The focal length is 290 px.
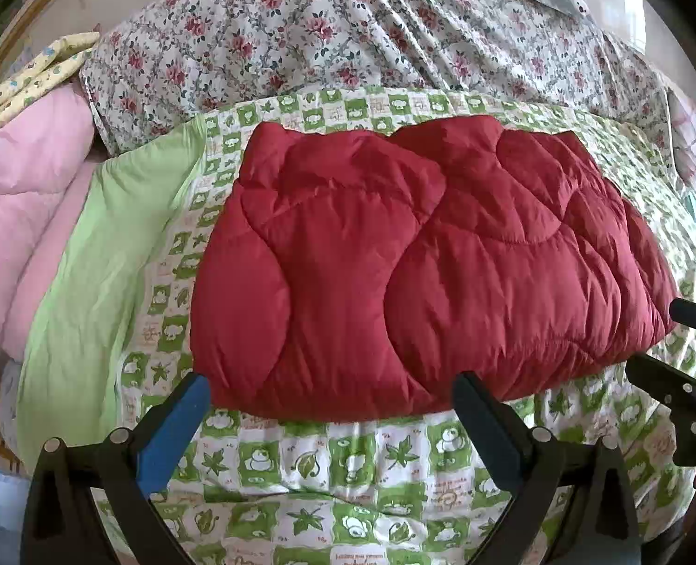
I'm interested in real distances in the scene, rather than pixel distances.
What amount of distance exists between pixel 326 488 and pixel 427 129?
35.7 centimetres

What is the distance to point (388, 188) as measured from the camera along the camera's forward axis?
0.732 ft

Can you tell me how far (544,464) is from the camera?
0.162 feet

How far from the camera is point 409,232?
20.0 cm

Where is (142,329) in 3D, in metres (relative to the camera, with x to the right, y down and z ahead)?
(-0.248, 0.055, 0.278)

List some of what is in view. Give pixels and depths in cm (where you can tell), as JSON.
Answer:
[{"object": "yellow patterned cloth", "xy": [33, 75]}, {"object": "floral sheet", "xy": [345, 47], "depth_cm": 38.1}, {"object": "pink quilt", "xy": [23, 210]}, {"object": "green-and-white patterned cover", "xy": [345, 488], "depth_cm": 18.6}, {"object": "red quilted padded garment", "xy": [418, 274], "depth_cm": 17.9}, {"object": "plain green fabric strip", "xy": [97, 274], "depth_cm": 34.2}]

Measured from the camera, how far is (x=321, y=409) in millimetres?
171

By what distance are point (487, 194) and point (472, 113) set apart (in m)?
0.376

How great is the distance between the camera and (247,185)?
0.867 feet

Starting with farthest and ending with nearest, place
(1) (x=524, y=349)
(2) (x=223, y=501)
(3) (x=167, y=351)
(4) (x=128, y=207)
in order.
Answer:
(4) (x=128, y=207) → (3) (x=167, y=351) → (2) (x=223, y=501) → (1) (x=524, y=349)

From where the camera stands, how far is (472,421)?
8.6 centimetres

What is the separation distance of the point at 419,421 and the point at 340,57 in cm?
55.2

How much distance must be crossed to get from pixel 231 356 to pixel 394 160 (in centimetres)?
21.1

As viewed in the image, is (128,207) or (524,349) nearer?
(524,349)

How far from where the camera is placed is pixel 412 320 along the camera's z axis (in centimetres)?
16.5

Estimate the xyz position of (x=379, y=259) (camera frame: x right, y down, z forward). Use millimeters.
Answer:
(21, -15, 188)

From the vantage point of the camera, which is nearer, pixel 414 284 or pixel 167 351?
pixel 414 284

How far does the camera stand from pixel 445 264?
180mm
